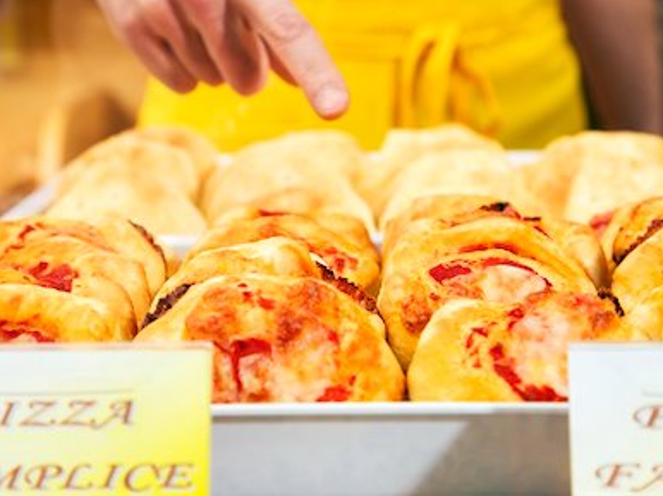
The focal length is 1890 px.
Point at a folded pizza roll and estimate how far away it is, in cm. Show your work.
Position in the image: (284, 340)
Endpoints: (157, 320), (401, 371)
Size in pixels = √((401 - 157)² + (371 - 320)²) = 249 px
Actual size ≈ 11.0 cm
Distance = focal length · actual size / size in pixels = 1890 · 11.0 / 249 = 83.5 cm
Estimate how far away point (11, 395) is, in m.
0.75
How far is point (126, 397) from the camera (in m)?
0.75
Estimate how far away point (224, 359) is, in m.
0.82
